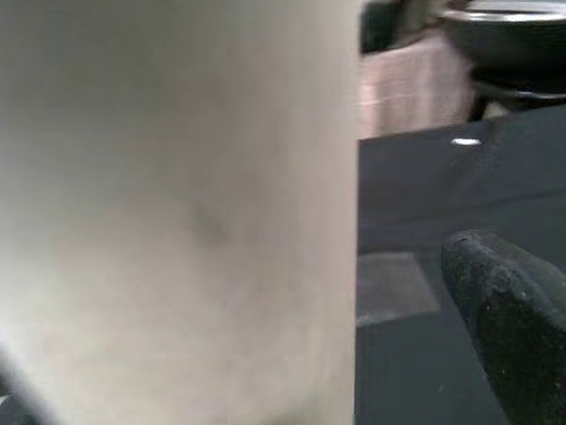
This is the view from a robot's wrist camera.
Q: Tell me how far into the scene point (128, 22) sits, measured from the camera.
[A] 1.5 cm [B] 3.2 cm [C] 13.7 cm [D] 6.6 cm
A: B
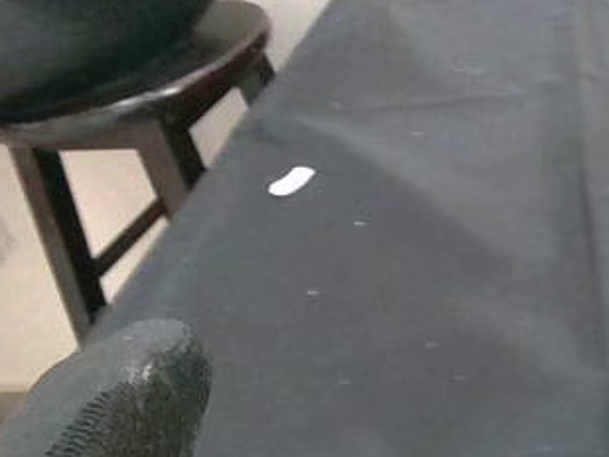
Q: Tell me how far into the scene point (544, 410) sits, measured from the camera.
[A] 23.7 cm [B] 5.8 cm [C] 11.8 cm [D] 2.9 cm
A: A
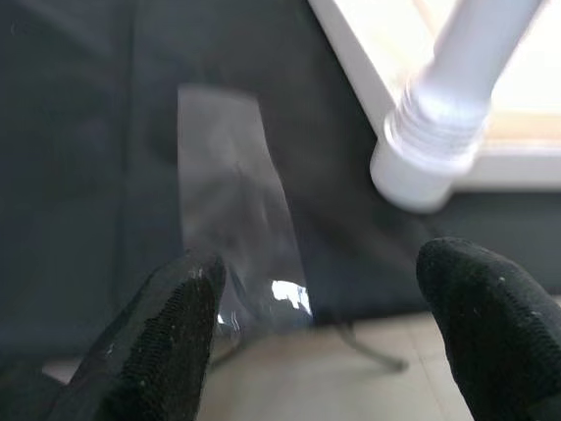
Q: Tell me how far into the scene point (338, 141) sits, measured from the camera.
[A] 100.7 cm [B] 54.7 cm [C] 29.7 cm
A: C
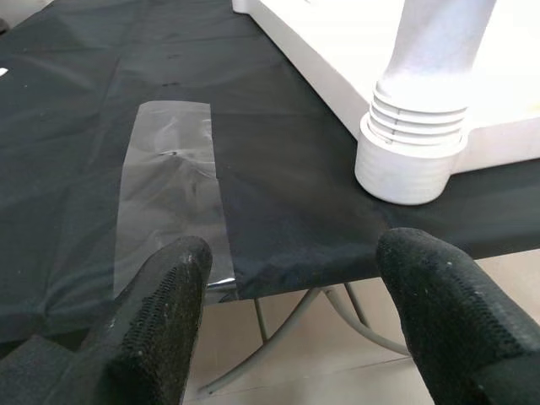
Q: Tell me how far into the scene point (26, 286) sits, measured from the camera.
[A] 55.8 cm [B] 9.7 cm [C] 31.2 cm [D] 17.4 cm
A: D
